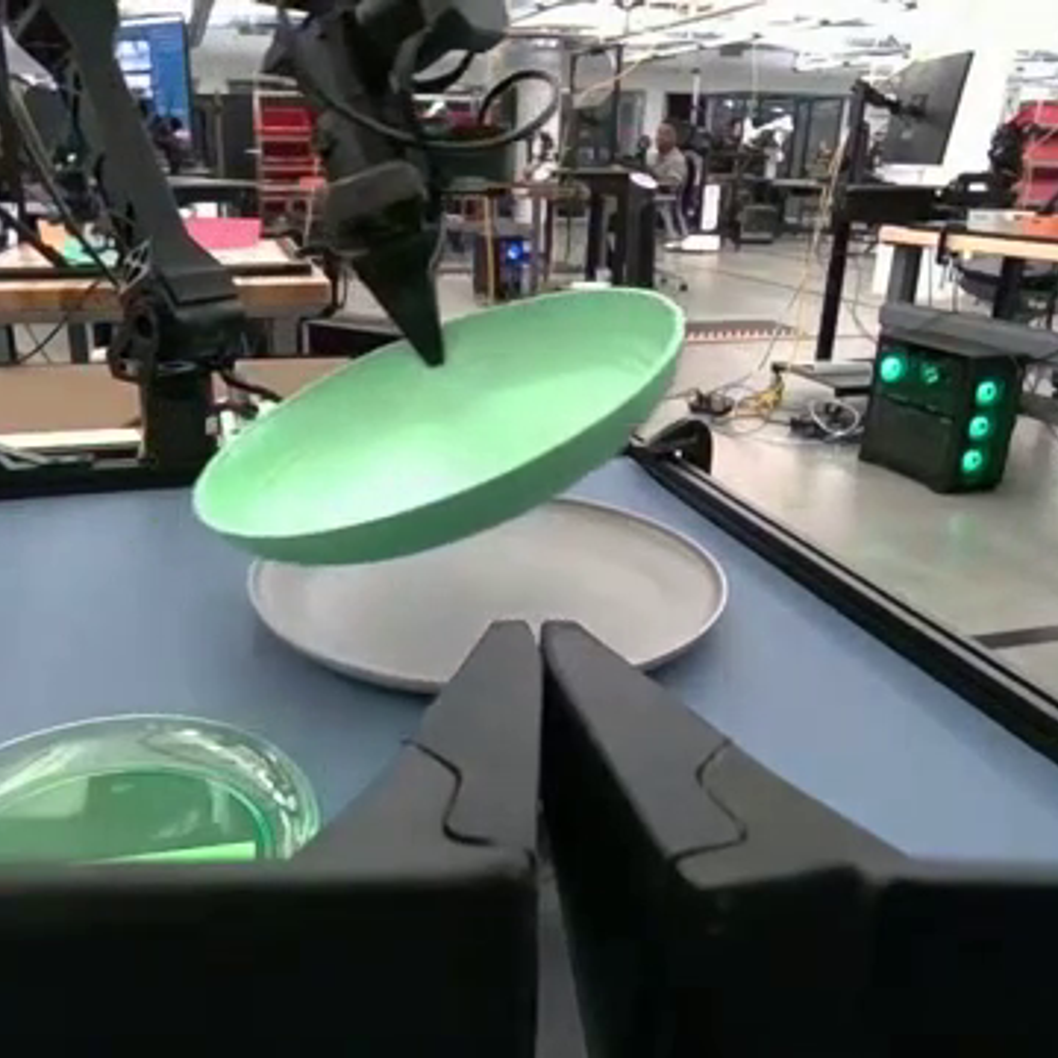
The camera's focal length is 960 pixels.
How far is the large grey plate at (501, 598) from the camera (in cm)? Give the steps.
Actual span ≈ 25.2 cm
Edge pixels: (262, 622), (724, 571)
Span in pixels = sqrt((724 - 262)^2 + (622 - 571)^2) = 465 px
Depth = focal length * actual span / span in pixels = 960 * 25.2 / 465 = 52.0 cm
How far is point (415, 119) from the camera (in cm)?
52.2
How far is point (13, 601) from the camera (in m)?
0.533
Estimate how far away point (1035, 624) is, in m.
2.530
